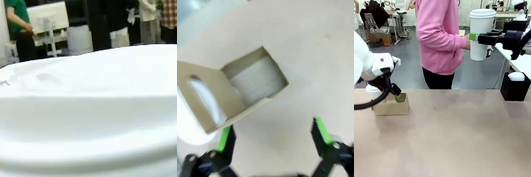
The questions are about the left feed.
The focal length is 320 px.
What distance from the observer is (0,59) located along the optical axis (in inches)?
239.46

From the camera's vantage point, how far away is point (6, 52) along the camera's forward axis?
6.09 m

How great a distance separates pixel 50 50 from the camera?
522.0 centimetres

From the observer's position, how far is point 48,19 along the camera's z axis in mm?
5094

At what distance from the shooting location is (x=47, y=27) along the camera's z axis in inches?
201.47

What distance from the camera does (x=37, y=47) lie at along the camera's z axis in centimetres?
510.7
